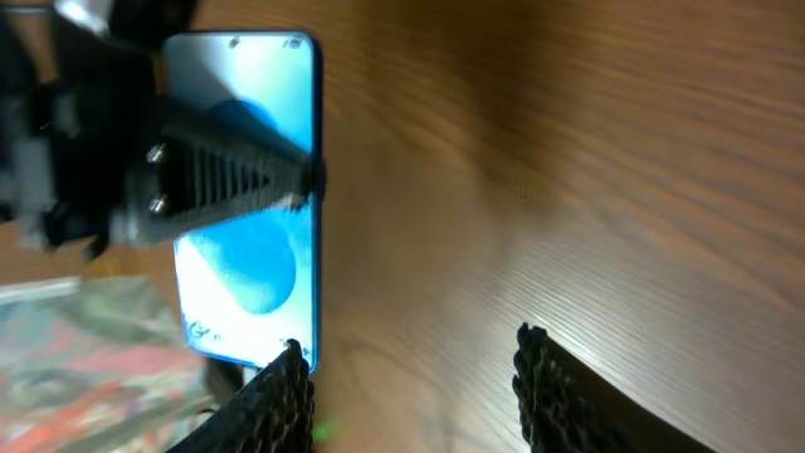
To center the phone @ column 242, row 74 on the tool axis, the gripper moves 6 cm left and 6 cm up.
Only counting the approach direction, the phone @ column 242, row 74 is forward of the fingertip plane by 10 cm.
